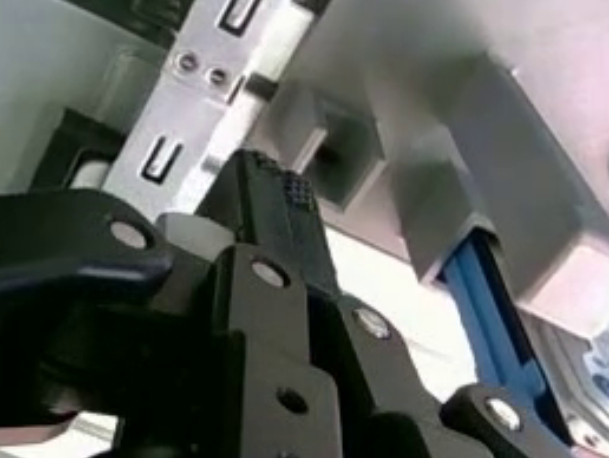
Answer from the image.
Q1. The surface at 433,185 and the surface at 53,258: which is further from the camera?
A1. surface at 433,185

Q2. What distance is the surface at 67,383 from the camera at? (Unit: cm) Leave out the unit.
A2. 10.6

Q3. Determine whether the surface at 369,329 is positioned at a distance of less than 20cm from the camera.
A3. Yes

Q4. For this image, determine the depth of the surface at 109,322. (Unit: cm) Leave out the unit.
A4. 10.6

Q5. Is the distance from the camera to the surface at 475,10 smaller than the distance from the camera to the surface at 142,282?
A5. No

